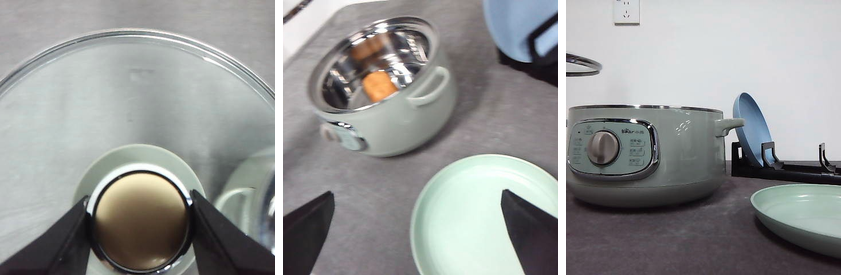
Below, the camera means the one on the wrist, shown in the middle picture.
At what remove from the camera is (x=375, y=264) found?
1.173ft

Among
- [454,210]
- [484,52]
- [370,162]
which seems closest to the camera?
[454,210]

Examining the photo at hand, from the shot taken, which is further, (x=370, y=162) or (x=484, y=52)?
(x=484, y=52)

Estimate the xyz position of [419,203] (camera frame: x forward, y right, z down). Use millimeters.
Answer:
(358, -2, 91)

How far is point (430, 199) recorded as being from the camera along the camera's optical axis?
1.199 ft

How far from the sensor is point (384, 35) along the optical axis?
49.7 centimetres

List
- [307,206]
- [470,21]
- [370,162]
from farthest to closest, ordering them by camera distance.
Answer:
1. [470,21]
2. [370,162]
3. [307,206]

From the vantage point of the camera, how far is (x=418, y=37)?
0.46 m

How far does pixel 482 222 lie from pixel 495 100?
22.2cm

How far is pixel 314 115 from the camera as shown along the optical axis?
625mm

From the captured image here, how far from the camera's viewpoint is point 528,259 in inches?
4.00

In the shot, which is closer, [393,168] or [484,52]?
[393,168]

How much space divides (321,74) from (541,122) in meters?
0.38

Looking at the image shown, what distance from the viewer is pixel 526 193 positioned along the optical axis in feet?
1.11

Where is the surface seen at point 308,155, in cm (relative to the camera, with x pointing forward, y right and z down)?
(54.2, -23.4, 3.8)

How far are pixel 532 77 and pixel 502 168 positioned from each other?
201 mm

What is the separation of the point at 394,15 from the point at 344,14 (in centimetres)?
25.6

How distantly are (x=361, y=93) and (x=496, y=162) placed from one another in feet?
0.98

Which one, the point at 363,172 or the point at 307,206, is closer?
the point at 307,206

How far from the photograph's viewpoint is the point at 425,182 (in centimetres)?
40.7

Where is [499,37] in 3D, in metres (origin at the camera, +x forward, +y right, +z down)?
(0.427, 0.129, -0.164)

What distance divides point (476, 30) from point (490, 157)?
0.37 metres

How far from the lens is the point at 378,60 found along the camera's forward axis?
0.52 metres
